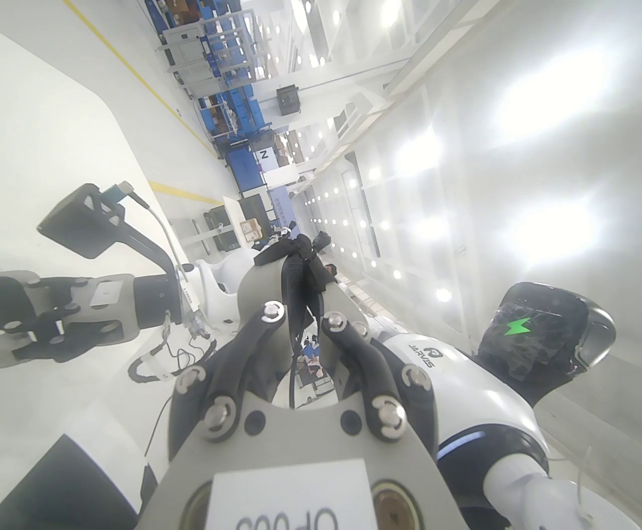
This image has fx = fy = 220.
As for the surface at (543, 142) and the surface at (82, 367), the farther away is the surface at (543, 142).
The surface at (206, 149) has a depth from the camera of 5005 millimeters.
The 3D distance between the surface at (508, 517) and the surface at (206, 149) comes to 6082 millimeters.
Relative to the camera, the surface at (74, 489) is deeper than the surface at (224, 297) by 282 millimeters.
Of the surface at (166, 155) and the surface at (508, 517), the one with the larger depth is the surface at (166, 155).
